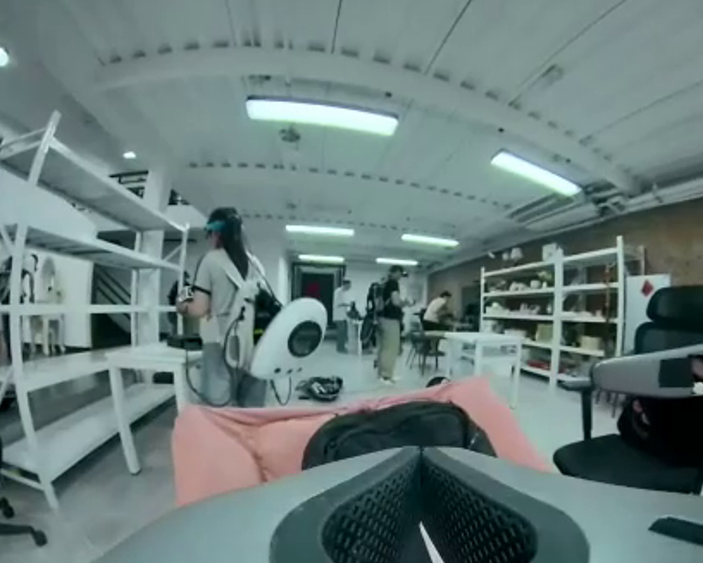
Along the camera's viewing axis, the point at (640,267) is 2.2 m out.
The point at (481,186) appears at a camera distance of 3.6 m.
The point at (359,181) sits 4.0 m from the camera.
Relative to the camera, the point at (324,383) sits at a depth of 3.0 m.
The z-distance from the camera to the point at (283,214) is 5.5 m.
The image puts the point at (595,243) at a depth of 2.9 m.
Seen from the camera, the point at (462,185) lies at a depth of 3.6 m.
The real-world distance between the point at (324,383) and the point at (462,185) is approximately 3.4 m.
